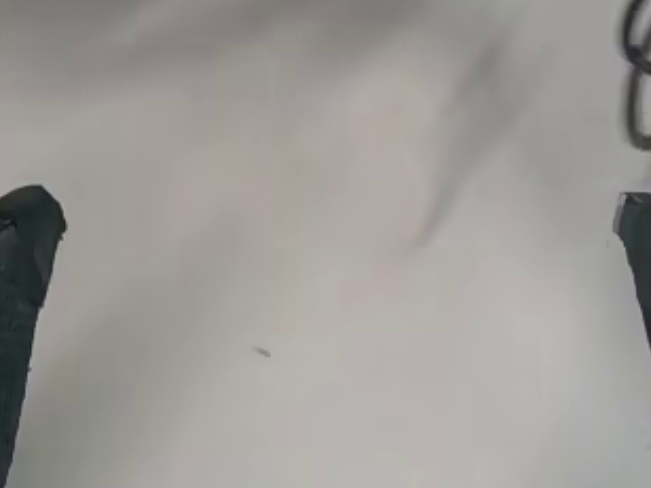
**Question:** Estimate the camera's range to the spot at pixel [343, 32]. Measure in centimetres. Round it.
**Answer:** 37 cm

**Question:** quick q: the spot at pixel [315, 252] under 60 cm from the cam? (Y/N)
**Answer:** Y

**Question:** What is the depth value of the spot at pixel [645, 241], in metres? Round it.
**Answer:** 0.10 m

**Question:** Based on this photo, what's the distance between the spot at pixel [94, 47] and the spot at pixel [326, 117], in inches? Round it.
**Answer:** 4 in

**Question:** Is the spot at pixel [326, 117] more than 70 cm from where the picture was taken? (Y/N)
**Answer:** N

